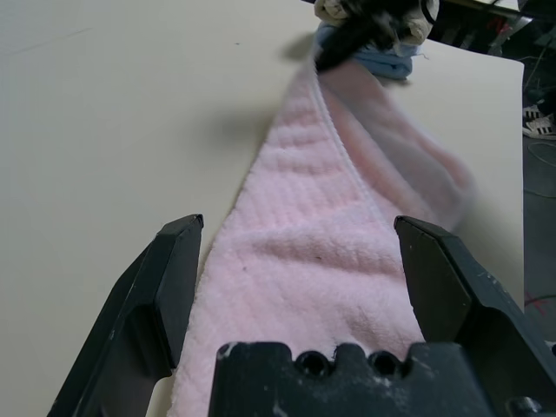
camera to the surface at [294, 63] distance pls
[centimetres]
Approximately 49.0 cm.

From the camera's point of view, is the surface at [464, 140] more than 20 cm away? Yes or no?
Yes.

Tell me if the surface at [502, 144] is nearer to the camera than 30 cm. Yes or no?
No.

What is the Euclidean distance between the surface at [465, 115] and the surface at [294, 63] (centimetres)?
Approximately 24.1 cm.

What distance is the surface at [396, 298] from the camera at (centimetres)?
Approximately 23.9 cm.

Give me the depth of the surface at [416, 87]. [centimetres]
Approximately 49.2 cm.

